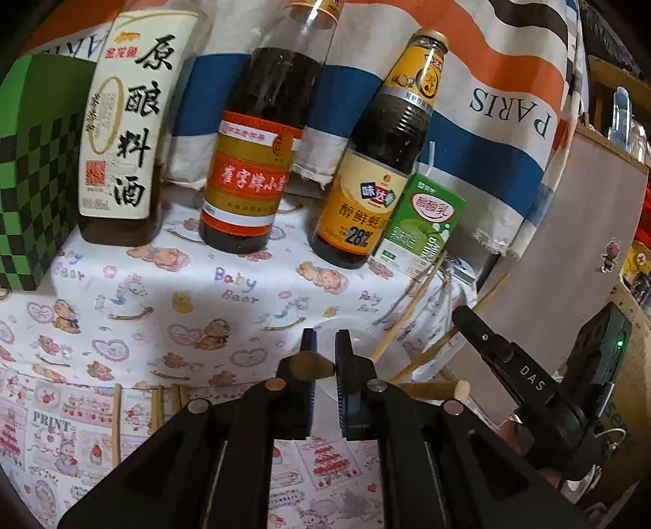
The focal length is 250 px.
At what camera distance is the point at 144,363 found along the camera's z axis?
0.166m

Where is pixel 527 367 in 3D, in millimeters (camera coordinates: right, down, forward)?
(117, 55, 101)

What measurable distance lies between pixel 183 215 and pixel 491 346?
27.8 cm

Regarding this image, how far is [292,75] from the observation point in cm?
12.7

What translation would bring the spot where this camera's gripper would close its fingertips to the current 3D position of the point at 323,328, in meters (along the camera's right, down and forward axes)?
(0.000, 0.021, 0.107)

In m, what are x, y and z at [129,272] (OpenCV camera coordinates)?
(-0.123, 0.001, 0.124)

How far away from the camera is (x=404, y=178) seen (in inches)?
7.56

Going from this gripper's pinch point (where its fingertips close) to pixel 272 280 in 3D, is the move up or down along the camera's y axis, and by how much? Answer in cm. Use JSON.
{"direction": "up", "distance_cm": 2.8}

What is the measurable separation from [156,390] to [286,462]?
14.4cm

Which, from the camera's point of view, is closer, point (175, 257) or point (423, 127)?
point (175, 257)

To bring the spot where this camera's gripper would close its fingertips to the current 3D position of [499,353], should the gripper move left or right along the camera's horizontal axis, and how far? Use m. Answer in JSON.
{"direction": "right", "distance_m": 0.120}

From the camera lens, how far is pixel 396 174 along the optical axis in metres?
0.186

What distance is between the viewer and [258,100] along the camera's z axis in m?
0.128

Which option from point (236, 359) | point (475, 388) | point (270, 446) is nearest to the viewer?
point (270, 446)

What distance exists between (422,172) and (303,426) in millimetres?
274

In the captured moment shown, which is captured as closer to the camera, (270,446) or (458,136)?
(270,446)

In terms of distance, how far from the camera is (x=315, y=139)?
19.3 cm

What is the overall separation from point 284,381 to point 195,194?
0.201 metres

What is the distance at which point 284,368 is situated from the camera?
90 millimetres

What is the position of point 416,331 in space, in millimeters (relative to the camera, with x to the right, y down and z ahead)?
(138, 90, 348)

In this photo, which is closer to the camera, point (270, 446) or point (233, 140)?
point (270, 446)

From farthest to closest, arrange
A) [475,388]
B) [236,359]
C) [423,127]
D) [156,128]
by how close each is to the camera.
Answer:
[475,388], [236,359], [423,127], [156,128]

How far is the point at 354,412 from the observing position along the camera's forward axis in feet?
0.236

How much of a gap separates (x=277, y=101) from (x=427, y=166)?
0.188m

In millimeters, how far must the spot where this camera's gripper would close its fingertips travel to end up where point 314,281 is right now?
74

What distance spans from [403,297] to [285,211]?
0.531 feet

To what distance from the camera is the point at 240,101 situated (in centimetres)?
12.9
